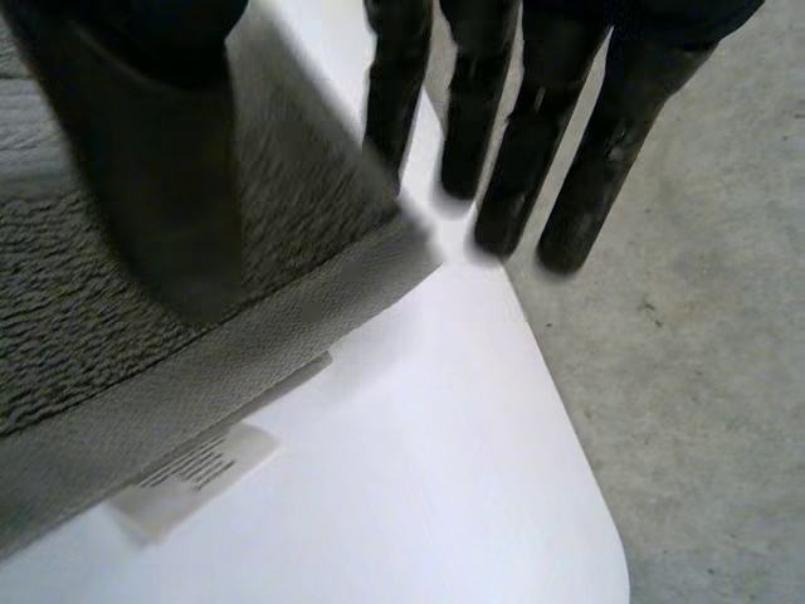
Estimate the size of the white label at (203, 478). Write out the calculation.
Actual size ≈ 5.6 cm
Opposite edges: (122, 527), (273, 437)
Apparent size = √((273 − 122)² + (527 − 437)²) = 176 px
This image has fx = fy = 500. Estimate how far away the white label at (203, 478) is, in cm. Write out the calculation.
Depth = focal length × actual size ÷ apparent size = 500 × 5.6 ÷ 176 = 15.9 cm
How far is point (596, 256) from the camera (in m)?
0.455
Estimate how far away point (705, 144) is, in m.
0.400
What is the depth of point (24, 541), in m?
0.112
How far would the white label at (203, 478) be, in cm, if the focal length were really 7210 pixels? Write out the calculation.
Depth = focal length × actual size ÷ apparent size = 7210 × 5.6 ÷ 176 = 229.4 cm
